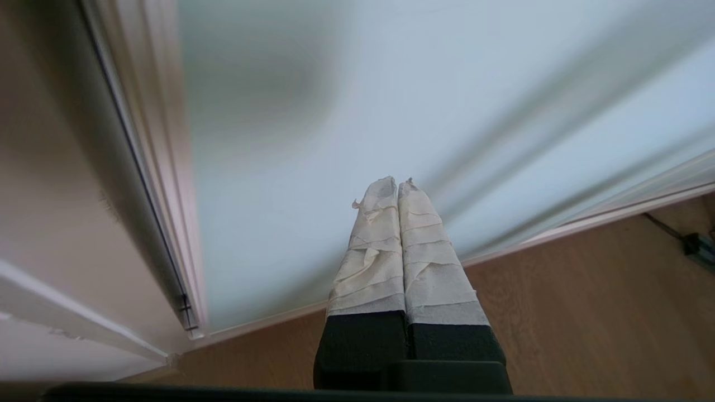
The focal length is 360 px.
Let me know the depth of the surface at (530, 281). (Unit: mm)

1168 millimetres

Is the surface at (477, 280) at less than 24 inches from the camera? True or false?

False

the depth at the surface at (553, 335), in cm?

111 centimetres

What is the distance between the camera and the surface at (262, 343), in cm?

82 centimetres

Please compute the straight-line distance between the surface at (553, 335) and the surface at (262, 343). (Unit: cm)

87 centimetres

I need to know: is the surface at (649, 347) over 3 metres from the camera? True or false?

False

